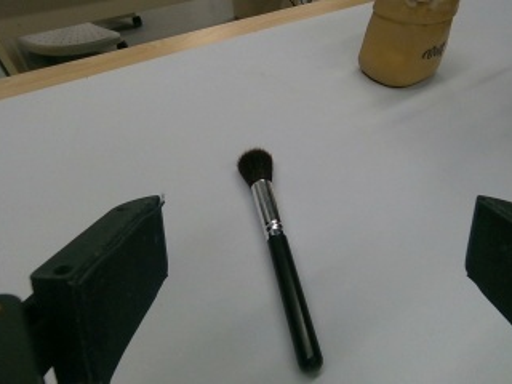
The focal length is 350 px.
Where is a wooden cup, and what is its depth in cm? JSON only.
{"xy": [405, 48], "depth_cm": 31.0}
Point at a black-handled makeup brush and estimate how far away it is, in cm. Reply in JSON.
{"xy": [284, 268], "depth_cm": 19.0}
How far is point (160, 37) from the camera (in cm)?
183.1
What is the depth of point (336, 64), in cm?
37.2
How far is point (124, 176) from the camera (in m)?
0.25
